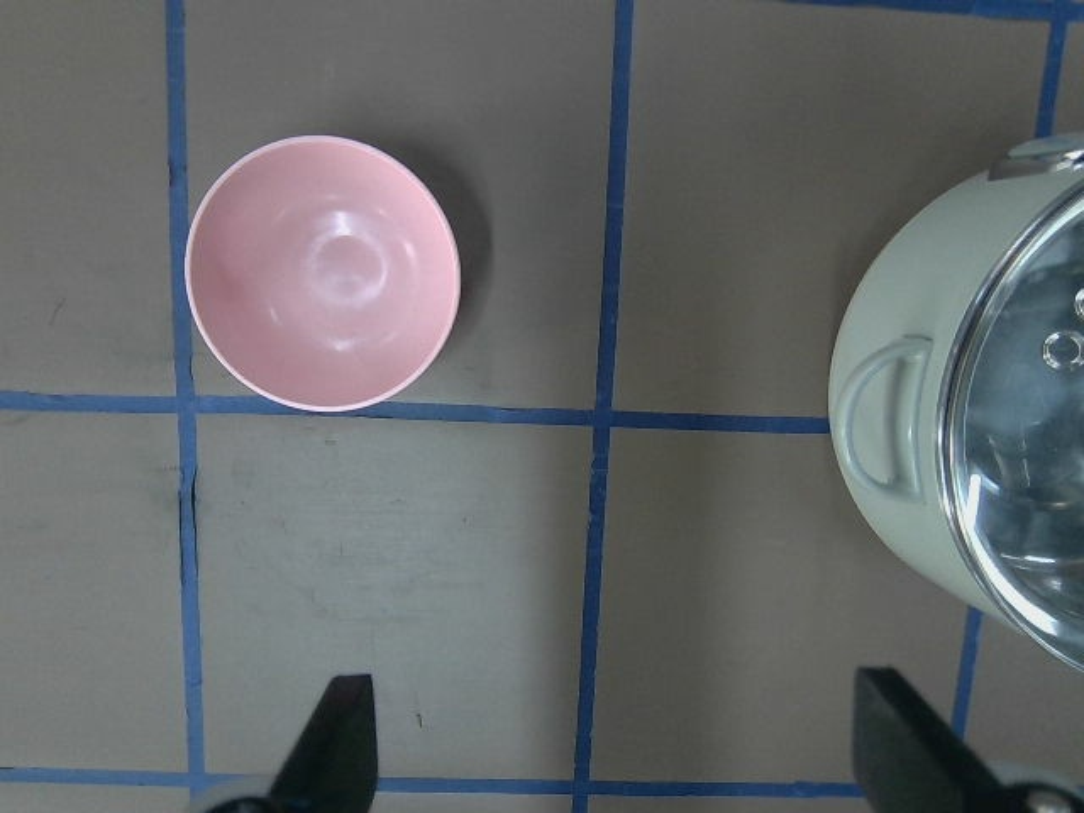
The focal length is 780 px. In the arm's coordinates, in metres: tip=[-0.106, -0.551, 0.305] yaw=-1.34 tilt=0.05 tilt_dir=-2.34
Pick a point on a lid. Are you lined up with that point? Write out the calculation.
Lid: pixel (1013, 385)
Where the gripper would land: (554, 432)
Error right in the picture ≈ 0.249 m
Error up in the picture ≈ 0.028 m
Picture right, in the arm's axes = (cos(yaw), sin(yaw)) = (cos(-1.34), sin(-1.34)) = (0.229, -0.973)
Picture up, in the arm's axes = (-sin(yaw), cos(yaw)) = (0.973, 0.229)
Move = error right · picture right + error up · picture up = 0.249 · (0.229, -0.973) + 0.028 · (0.973, 0.229) = (0.084, -0.236) m
Goal = tip + move = (-0.106, -0.551) + (0.084, -0.236) = (-0.022, -0.787) m
Length of the move = √(0.084² + (-0.236)²) = 0.251 m
Lined up (within 0.02 m)? 0.251 ≥ 0.02, so no
